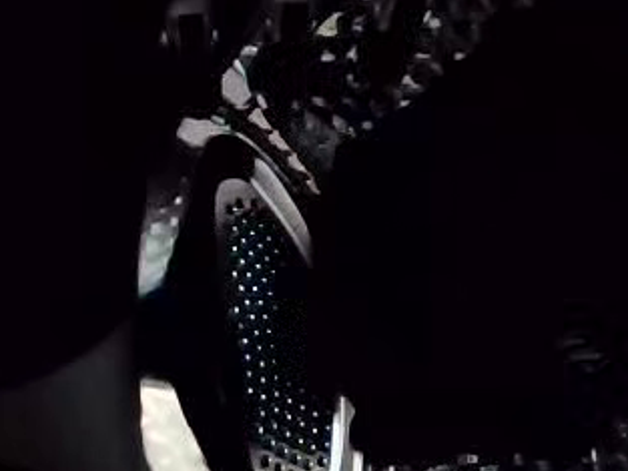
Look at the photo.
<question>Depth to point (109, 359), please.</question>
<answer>6.2 centimeters.</answer>
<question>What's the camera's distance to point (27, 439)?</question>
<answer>6.1 centimeters.</answer>
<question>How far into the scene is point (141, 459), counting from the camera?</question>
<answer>7.4 centimeters.</answer>
